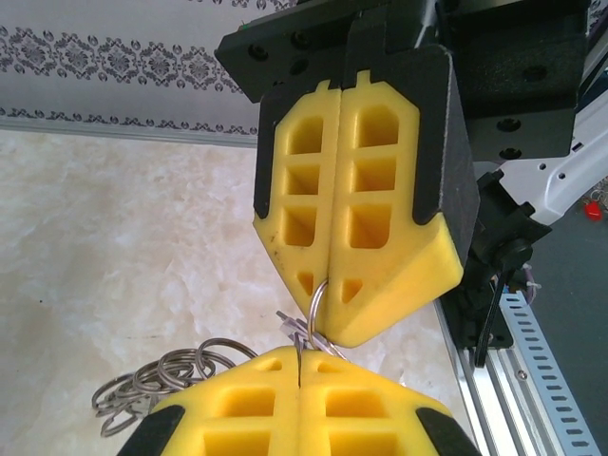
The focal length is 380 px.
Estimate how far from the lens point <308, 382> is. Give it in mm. It's 73 mm away.
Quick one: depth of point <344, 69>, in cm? Approximately 9.6 cm.
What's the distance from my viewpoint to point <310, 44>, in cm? Around 10.9 cm.
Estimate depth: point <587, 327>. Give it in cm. That's 46.6 cm.
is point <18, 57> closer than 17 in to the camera No.
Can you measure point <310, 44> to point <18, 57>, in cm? About 64.2 cm.
